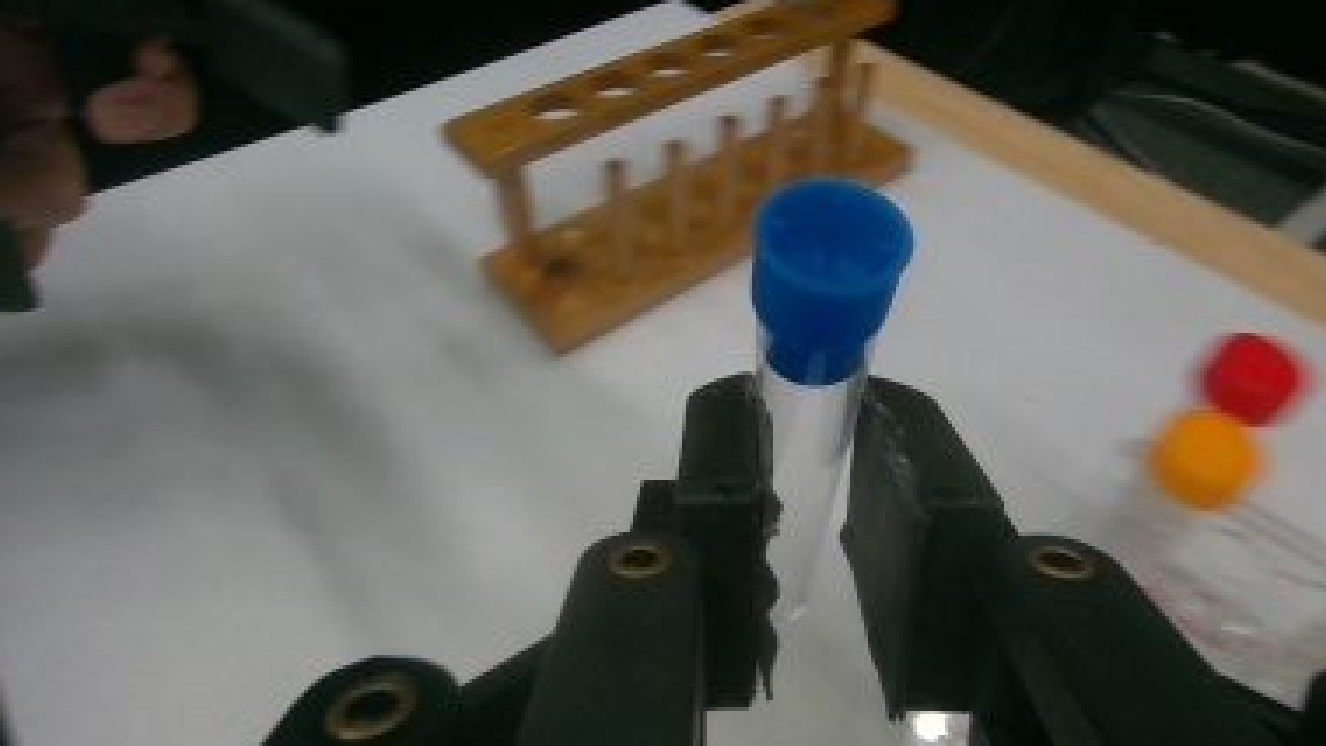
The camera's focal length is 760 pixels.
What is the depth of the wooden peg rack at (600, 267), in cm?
37.9
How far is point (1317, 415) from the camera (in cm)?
32.8
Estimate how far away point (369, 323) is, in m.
0.349
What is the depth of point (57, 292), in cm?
35.6
